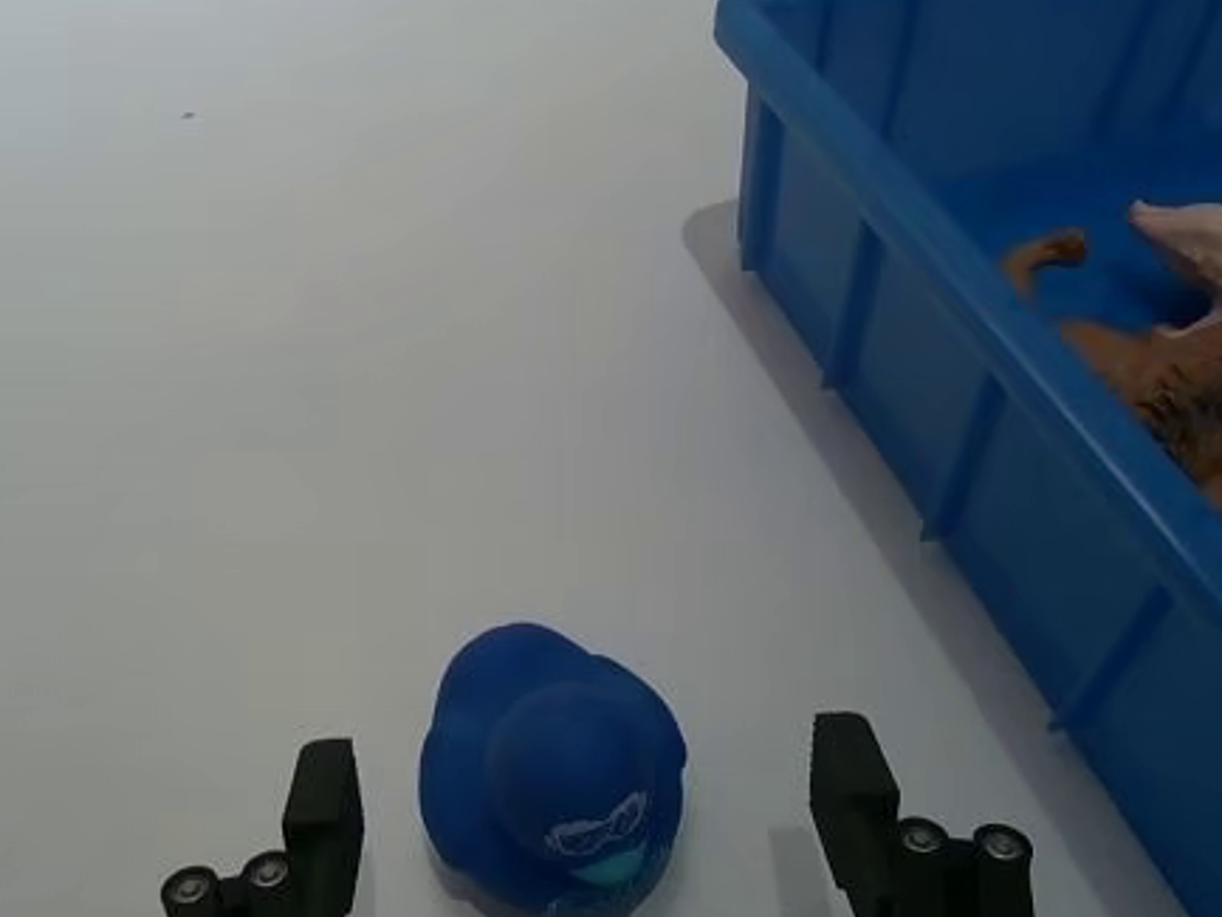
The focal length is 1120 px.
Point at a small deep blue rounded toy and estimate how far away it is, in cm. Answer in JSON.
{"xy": [554, 771], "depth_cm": 16.3}
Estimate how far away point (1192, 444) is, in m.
0.208
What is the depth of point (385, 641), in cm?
23.3
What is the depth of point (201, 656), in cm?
23.2
